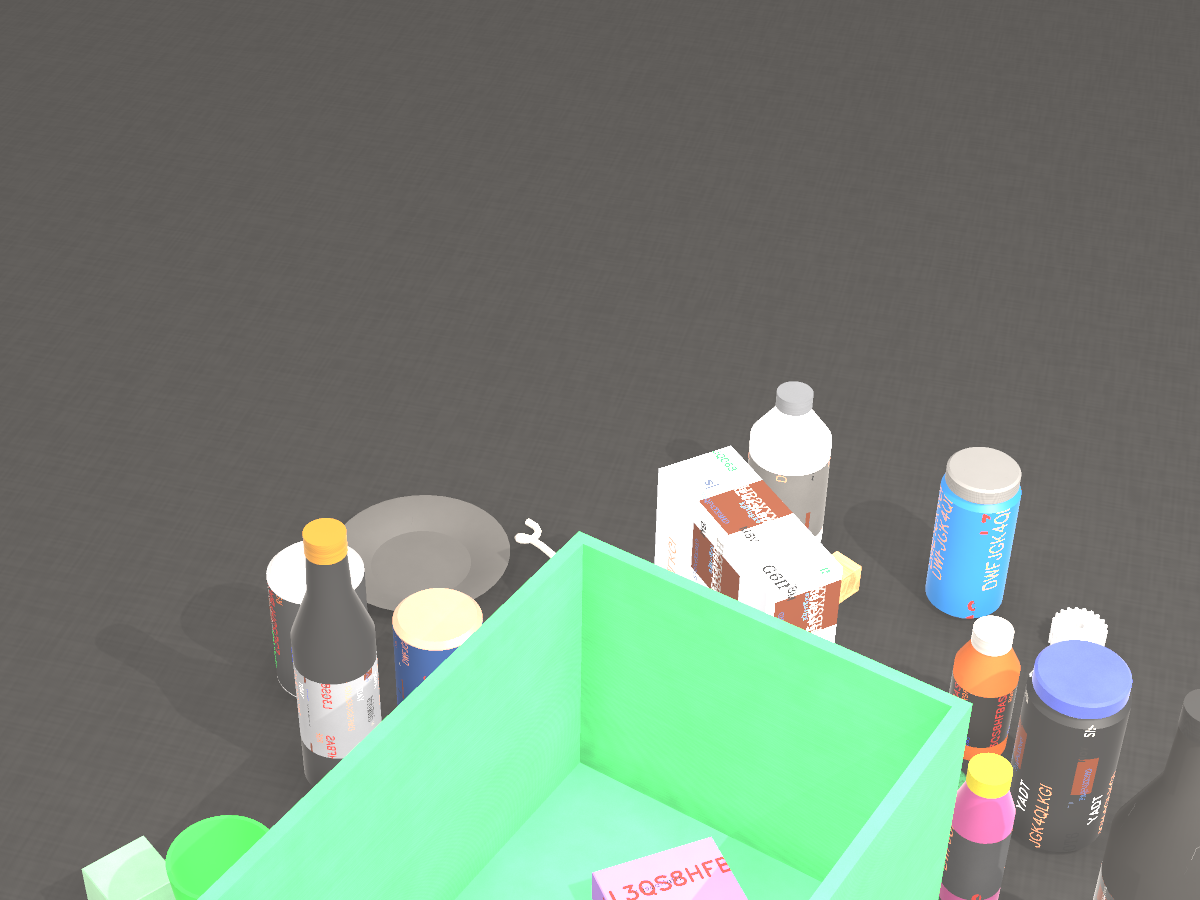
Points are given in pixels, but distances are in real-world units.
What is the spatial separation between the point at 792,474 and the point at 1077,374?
0.411 meters

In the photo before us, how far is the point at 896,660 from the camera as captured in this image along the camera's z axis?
168.3 cm

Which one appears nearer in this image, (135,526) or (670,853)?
(670,853)

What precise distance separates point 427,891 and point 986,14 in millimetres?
1537

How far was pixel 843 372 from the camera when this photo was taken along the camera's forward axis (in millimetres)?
1990

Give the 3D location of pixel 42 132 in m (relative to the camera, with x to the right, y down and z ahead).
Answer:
(-0.615, -0.350, 2.322)

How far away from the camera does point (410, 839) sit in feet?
4.550

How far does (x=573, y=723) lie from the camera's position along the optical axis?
5.083ft

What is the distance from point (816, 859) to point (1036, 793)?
0.163 metres

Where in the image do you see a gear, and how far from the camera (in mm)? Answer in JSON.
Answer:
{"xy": [1078, 627], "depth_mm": 1693}

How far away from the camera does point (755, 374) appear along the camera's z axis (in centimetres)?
198.6

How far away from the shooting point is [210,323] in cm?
203.8

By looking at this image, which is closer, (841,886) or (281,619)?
(841,886)

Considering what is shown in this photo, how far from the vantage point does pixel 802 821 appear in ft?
4.841

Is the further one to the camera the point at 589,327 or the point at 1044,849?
the point at 589,327

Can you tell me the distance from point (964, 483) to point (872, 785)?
1.048ft

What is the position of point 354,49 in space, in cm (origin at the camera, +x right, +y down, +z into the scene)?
(-29.0, -47.3, 248.6)

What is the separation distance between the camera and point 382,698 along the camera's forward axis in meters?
1.640
